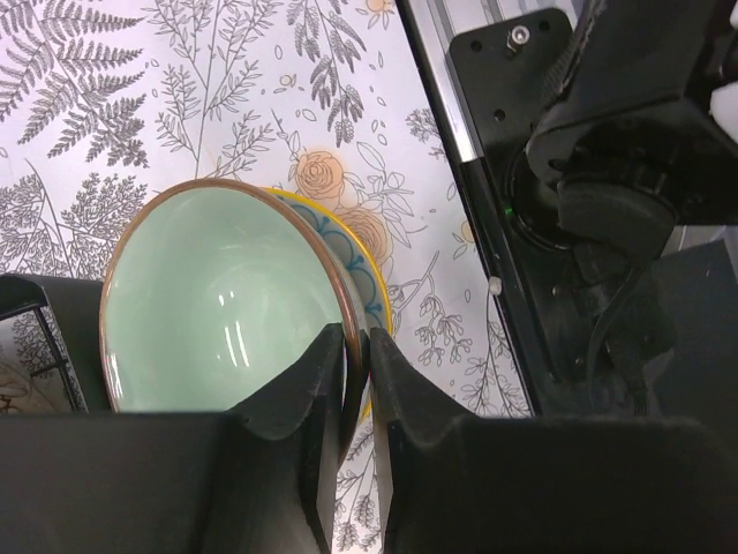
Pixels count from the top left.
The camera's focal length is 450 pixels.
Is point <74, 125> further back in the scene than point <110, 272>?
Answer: Yes
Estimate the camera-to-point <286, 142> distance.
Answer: 247 millimeters
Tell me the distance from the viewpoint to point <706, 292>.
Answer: 250 millimeters
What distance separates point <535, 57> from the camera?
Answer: 249 millimeters
